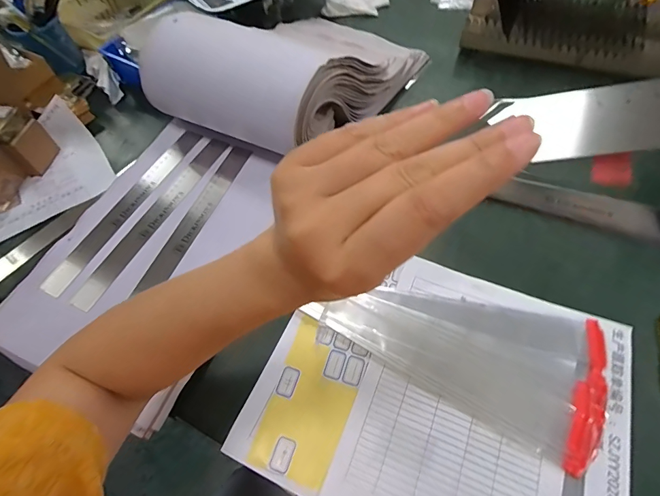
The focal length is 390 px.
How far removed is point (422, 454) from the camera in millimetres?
382

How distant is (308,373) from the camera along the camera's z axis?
431 mm

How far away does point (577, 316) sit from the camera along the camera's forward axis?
440 mm

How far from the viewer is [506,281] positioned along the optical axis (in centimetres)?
48.3

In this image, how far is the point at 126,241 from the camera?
1.649ft

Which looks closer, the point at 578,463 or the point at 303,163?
the point at 303,163

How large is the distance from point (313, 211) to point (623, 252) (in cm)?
48.7

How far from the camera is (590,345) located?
42.3 centimetres

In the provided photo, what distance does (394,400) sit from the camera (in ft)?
1.349

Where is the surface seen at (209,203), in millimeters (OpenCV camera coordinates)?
(-164, -61, 526)

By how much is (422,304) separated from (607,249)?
24.6 centimetres

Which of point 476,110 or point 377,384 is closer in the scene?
point 476,110

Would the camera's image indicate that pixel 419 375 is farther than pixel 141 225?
No

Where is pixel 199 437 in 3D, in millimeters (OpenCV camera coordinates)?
(-371, 537, 1100)

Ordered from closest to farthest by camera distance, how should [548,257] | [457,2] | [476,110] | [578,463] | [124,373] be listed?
[476,110], [124,373], [578,463], [548,257], [457,2]

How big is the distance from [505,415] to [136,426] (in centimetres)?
37.5

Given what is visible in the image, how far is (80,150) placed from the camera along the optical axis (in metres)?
0.615

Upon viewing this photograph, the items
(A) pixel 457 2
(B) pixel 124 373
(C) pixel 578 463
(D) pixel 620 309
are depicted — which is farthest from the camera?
(A) pixel 457 2

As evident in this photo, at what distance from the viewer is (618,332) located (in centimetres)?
42.8

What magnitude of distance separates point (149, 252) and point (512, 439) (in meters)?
0.462

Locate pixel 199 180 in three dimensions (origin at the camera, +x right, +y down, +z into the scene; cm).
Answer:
(-18.6, -9.6, 54.7)

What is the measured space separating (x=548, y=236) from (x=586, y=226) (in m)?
0.052

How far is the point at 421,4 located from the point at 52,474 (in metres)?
0.912
